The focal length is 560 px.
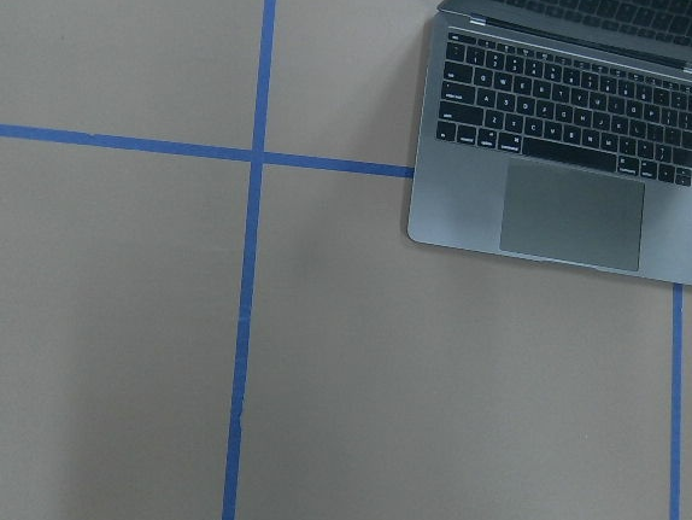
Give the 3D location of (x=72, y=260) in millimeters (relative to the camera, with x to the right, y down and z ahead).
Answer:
(-217, 0, 445)

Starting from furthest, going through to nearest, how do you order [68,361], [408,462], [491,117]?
[491,117]
[408,462]
[68,361]

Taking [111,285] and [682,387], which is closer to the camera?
[111,285]

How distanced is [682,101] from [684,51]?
4.8 cm

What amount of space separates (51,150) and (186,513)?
30.9 cm

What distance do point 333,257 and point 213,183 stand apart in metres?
0.117

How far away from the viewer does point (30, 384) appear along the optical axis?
17.00 inches

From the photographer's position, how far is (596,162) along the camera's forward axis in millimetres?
520

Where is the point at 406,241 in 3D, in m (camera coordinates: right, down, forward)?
(0.053, -0.016, 0.490)

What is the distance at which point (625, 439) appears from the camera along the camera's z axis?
50.6 centimetres

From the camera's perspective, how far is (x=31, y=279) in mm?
439

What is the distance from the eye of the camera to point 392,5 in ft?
1.664

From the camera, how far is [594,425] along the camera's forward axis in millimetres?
503

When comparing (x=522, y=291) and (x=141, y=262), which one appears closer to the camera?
(x=141, y=262)

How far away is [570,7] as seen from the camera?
0.511 metres

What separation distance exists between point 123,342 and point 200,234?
0.343 ft

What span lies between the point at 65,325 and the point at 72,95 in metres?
0.186

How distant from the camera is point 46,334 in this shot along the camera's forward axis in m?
0.437

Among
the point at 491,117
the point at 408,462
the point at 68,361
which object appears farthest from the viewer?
the point at 491,117

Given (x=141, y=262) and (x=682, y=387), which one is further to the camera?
(x=682, y=387)

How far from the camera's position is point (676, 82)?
54.4 cm

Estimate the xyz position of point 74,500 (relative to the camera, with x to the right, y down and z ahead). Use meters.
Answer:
(-0.209, 0.185, 0.429)

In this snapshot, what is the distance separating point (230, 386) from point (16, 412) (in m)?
0.162
